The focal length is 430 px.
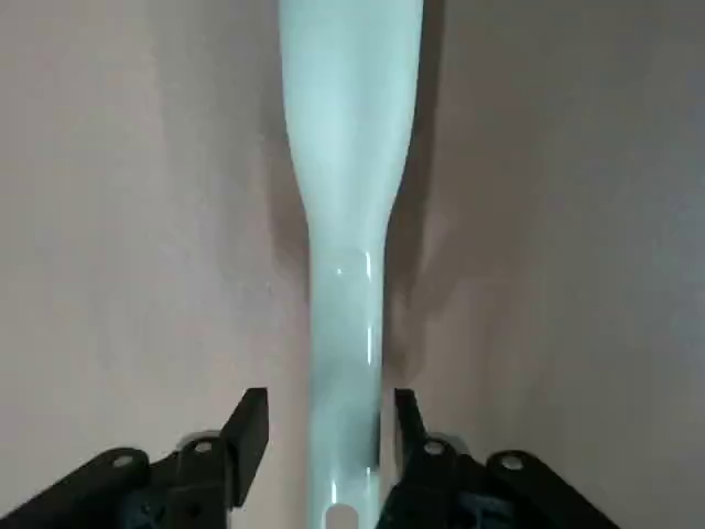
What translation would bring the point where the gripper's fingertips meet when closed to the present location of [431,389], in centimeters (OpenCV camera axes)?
(4.6, 0.8, 5.3)

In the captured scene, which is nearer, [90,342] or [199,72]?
[199,72]

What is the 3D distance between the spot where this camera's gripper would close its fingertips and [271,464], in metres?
0.100

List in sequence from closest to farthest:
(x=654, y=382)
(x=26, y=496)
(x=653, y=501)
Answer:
(x=654, y=382), (x=653, y=501), (x=26, y=496)

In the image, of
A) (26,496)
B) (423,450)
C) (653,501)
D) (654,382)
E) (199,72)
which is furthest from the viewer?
(26,496)

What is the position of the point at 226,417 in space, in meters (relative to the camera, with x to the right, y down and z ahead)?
(-0.067, 0.076, 0.222)

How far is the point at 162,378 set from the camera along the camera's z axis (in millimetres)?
215

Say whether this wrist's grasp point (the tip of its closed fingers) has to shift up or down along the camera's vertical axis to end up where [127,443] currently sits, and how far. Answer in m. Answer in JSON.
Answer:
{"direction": "down", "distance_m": 0.044}

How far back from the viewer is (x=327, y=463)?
14.7cm

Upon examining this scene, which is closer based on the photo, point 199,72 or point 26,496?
point 199,72

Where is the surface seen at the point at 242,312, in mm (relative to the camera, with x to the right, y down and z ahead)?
(-52, 19, 199)

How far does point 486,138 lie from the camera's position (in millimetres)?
167

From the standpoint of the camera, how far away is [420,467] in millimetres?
98

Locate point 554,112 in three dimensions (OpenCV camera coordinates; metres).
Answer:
(0.077, -0.060, 0.162)

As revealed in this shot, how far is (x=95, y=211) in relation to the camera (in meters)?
0.185

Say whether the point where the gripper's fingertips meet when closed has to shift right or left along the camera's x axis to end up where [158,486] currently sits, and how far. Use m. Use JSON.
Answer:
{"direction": "left", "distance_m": 0.038}

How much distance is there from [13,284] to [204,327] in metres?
0.092

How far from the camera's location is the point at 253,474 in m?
0.127

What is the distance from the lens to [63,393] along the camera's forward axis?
222 millimetres

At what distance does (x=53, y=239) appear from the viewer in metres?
0.191

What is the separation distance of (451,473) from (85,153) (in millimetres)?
183

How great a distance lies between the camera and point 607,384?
20.3 centimetres

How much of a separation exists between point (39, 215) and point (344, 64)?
15.6 centimetres

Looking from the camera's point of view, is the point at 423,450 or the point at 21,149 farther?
the point at 21,149

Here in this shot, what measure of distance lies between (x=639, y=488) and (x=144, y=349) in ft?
0.873

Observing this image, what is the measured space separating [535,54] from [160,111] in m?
0.146

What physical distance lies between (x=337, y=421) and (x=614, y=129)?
5.93 inches
